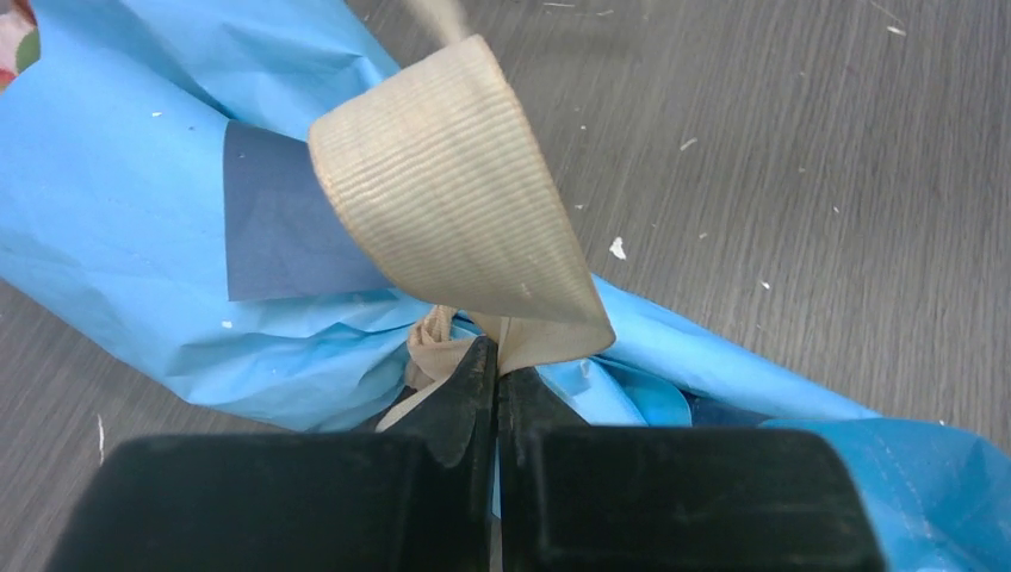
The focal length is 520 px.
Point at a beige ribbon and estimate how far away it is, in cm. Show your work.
Location: (429, 167)
Edges: (348, 232), (543, 162)
Apparent size = √((543 − 348)² + (232 − 162)²) = 207 px
Actual size ≈ 3.1 cm
Depth = focal length × actual size ÷ apparent size = 520 × 3.1 ÷ 207 = 7.8 cm
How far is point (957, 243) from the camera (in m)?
0.213
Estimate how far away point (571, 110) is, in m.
0.259
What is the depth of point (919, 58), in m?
0.248
